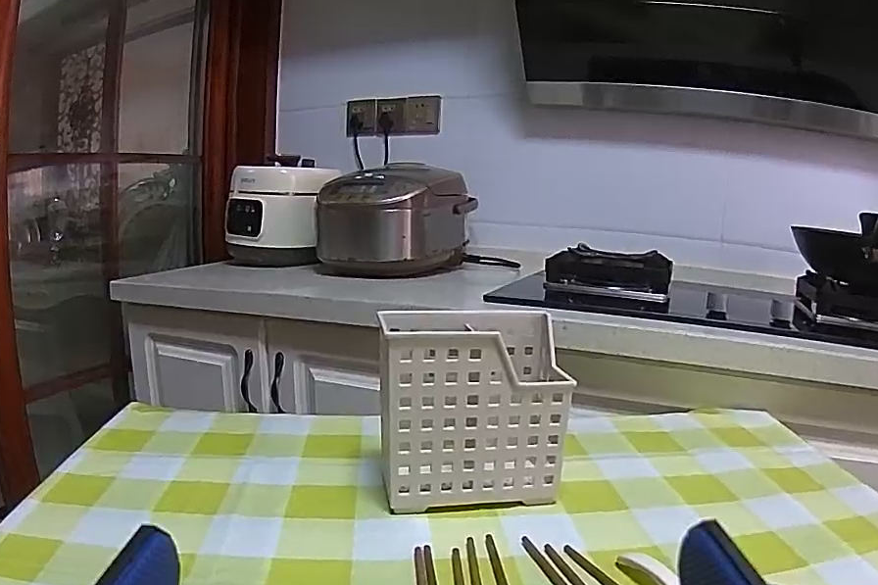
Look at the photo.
Against the basket located at (478,399), in depth from the camera, the wok is farther.
Measured against the basket located at (478,399), the wok falls to the right in the image.
the on-screen vertical direction for getting the basket located at (478,399) to the wok is up
